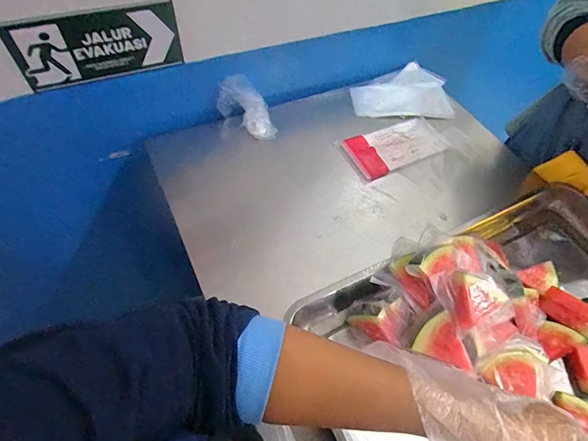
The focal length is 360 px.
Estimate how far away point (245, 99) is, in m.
0.741
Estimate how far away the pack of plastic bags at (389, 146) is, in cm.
74.7
